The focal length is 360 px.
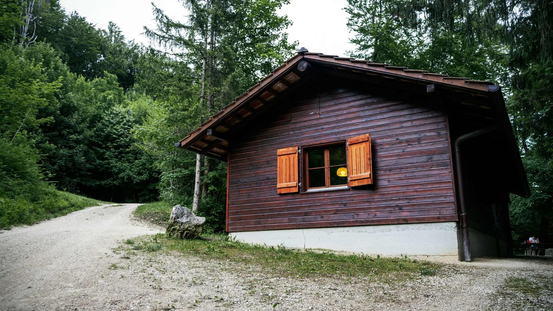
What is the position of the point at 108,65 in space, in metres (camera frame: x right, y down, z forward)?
(-21.32, -11.36, 46.03)

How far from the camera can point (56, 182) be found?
2398 centimetres

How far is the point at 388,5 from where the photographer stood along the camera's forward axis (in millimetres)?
21312

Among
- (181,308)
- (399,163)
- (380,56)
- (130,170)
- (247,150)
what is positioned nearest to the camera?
(181,308)

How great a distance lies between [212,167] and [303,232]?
9.30 meters

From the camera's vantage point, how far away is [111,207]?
20.3 metres

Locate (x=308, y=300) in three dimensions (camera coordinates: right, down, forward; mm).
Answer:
(415, 1909, 4777)

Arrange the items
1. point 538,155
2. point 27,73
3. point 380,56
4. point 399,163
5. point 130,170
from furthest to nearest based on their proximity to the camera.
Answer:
1. point 130,170
2. point 380,56
3. point 27,73
4. point 538,155
5. point 399,163

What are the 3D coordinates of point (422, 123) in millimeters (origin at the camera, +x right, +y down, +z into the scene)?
(3416, -743, 8516)

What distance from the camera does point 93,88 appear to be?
36.0 metres

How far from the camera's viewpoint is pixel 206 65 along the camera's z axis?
17672 mm

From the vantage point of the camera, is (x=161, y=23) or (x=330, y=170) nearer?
(x=330, y=170)

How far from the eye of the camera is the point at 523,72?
11.1 m

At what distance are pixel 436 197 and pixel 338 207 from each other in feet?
7.64

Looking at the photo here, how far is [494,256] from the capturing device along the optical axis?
1168 cm

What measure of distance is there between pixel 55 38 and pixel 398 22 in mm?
40593

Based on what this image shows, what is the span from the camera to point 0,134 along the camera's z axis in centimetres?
1435

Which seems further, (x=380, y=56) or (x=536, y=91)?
(x=380, y=56)

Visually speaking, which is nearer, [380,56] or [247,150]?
[247,150]

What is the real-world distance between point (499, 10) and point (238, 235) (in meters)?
8.55

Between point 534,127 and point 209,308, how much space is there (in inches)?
487

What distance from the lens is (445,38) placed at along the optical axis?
20719 mm

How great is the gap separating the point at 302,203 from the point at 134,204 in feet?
58.7
